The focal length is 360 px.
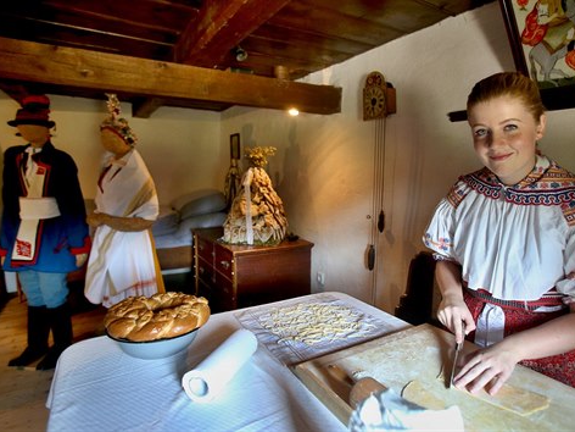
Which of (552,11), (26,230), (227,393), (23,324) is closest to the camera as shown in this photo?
(227,393)

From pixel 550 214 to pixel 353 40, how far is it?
135cm

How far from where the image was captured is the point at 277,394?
27.5 inches

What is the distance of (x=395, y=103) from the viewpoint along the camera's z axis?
1719mm

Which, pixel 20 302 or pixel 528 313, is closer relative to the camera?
pixel 528 313

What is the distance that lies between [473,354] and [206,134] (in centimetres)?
403

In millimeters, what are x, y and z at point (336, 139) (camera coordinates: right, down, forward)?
(314, -474, 2212)

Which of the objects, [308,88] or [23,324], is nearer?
[308,88]

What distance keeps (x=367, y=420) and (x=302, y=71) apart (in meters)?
2.29

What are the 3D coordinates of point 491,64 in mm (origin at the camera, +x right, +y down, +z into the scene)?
(766, -569, 1275)

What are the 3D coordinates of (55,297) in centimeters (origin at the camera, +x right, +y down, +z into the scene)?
(-126, 44, 210)

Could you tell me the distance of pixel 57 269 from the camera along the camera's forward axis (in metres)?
2.03

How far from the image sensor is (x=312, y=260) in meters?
2.52

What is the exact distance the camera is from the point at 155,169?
13.5 feet

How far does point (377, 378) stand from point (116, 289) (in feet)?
6.22

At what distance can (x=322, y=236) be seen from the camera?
7.96 feet

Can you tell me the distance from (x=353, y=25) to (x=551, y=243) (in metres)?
1.26

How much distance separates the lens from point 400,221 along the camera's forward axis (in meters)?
1.73

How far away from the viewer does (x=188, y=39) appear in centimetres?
179

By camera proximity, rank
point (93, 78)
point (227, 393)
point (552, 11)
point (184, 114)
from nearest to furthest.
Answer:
point (227, 393), point (552, 11), point (93, 78), point (184, 114)

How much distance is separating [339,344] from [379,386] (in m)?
0.29

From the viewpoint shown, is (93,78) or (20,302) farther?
(20,302)

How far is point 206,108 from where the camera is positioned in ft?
13.4
